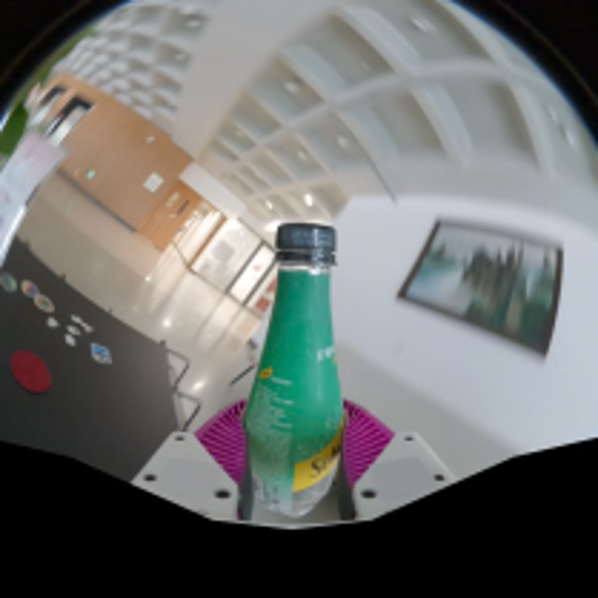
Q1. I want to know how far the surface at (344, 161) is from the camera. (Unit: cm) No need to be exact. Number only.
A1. 349

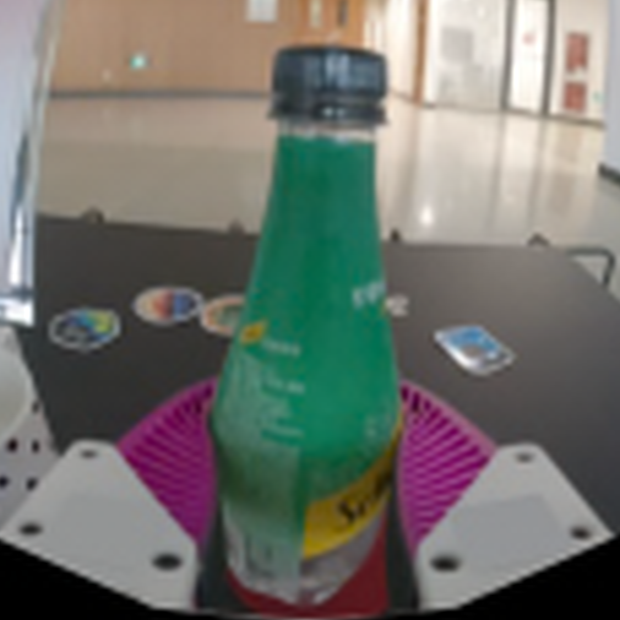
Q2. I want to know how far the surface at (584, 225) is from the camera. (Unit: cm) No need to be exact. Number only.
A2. 207

